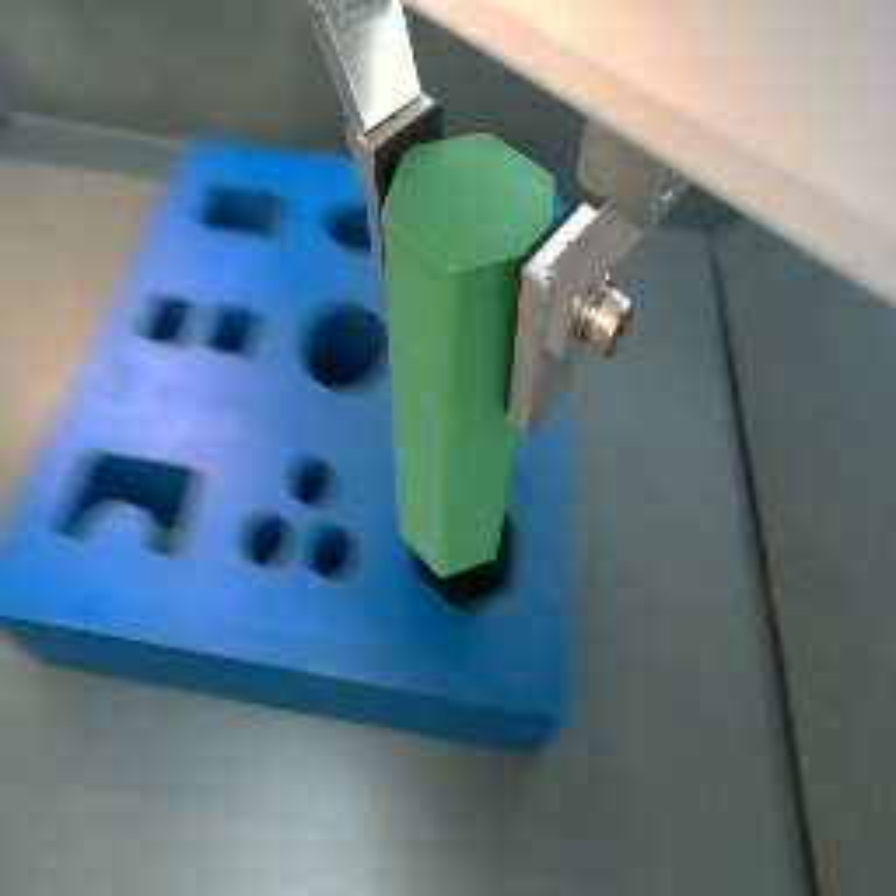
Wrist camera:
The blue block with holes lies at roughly 0.230 m from the camera.
